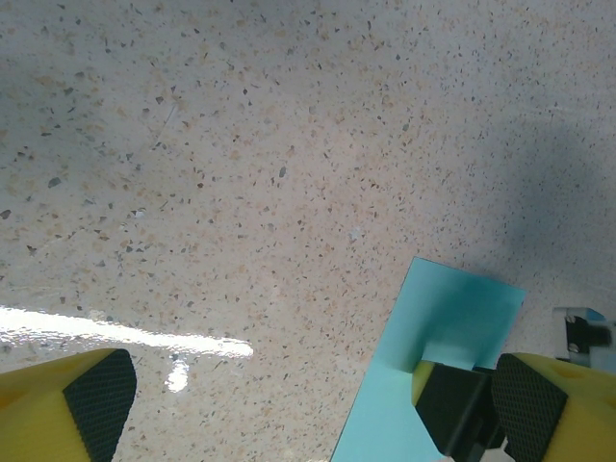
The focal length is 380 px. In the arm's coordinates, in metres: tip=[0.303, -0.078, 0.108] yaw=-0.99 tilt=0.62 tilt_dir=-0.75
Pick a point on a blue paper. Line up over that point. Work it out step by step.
Blue paper: at (452, 318)
Going straight down, the gripper lands at: (190, 246)
Offset right in the image: about 0.207 m
Offset up in the image: about -0.109 m
Image right, in the arm's axes = (cos(yaw), sin(yaw)) = (cos(-0.99), sin(-0.99)) = (0.549, -0.836)
Image up, in the arm's axes = (-sin(yaw), cos(yaw)) = (0.836, 0.549)
Move = offset right * image right + offset up * image up = 0.207 * (0.549, -0.836) + (-0.109) * (0.836, 0.549) = (0.023, -0.233) m
Goal = tip + move = (0.303, -0.078) + (0.023, -0.233) = (0.326, -0.311) m
Distance to move = sqrt(0.023^2 + (-0.233)^2) = 0.234 m
Lined up to begin with (within 0.02 m)? 0.234 >= 0.02, so no
